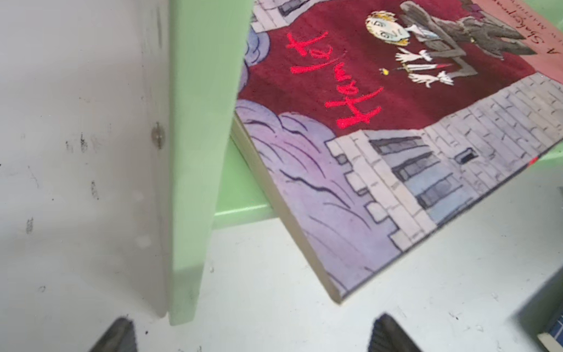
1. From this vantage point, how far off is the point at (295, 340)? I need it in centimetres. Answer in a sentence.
The depth of the point at (295, 340) is 23 cm.
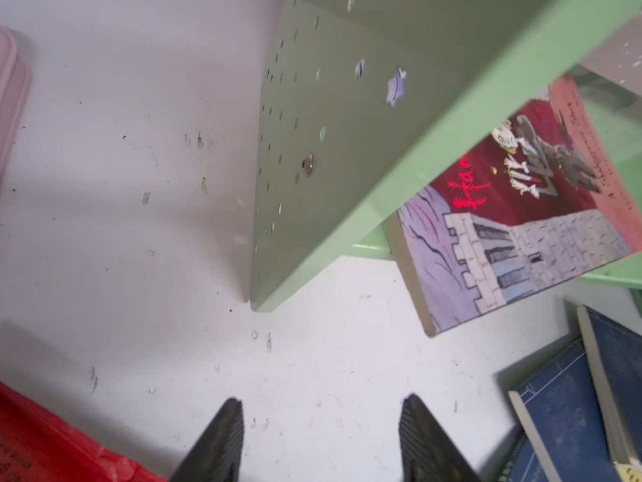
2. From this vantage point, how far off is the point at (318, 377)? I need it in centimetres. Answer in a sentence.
The depth of the point at (318, 377) is 22 cm.
